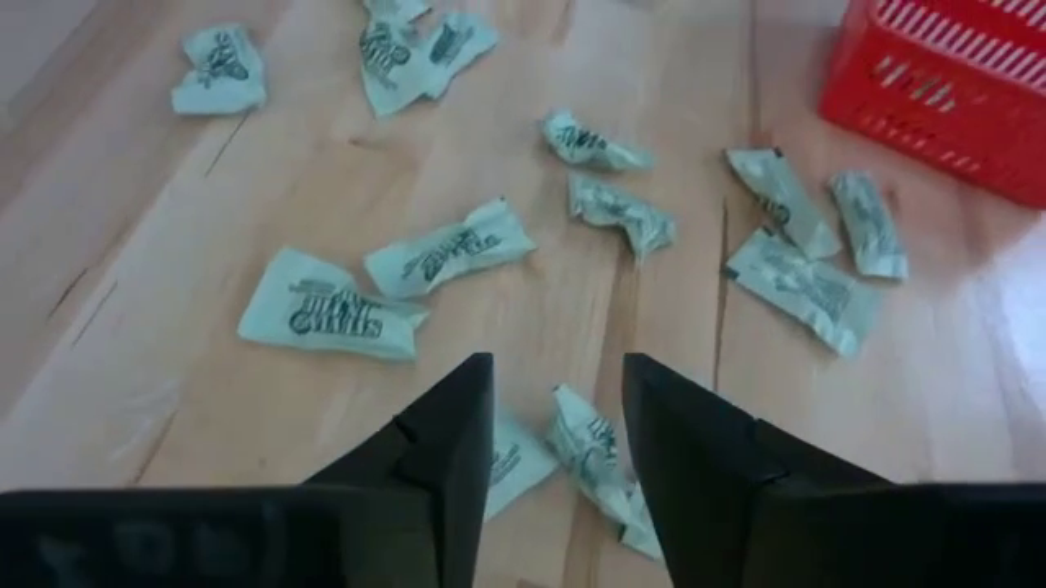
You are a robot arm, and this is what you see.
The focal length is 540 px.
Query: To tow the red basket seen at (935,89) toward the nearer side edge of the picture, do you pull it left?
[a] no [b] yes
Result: a
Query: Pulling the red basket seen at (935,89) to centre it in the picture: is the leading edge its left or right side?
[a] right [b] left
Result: b
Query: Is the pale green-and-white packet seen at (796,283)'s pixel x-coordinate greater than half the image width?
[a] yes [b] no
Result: a
